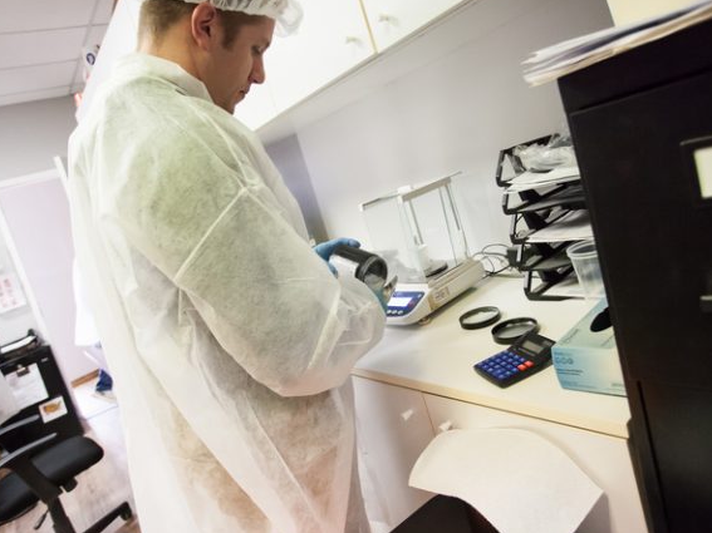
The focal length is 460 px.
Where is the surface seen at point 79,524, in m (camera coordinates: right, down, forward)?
(-1.35, 1.26, 2.34)

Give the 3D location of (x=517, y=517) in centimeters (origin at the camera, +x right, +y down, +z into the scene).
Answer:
(20, 31, 57)

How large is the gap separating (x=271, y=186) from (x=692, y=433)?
0.64 m

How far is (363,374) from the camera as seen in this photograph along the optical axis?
1.05m

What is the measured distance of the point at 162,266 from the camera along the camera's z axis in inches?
24.7

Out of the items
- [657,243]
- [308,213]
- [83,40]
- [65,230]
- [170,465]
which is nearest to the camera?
[657,243]

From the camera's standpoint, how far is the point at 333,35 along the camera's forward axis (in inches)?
40.7

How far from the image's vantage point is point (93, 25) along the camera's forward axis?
294cm

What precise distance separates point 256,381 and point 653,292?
0.57 m

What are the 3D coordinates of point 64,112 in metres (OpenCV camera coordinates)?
(-2.67, -1.42, 4.18)

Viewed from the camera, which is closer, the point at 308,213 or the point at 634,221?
the point at 634,221

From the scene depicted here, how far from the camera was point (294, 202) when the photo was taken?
79 centimetres

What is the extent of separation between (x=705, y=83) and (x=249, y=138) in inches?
24.0

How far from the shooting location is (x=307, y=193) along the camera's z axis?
2070 millimetres

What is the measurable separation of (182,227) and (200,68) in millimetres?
360

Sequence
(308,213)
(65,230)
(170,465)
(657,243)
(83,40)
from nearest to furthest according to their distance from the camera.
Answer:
(657,243), (170,465), (308,213), (83,40), (65,230)

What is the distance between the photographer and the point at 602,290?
3.09ft

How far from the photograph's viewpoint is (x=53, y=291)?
13.5 ft

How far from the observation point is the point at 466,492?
2.08 ft

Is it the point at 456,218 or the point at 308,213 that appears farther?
the point at 308,213

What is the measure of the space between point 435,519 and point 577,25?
3.51ft

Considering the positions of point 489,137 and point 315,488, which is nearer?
point 315,488

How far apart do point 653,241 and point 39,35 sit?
3668 mm
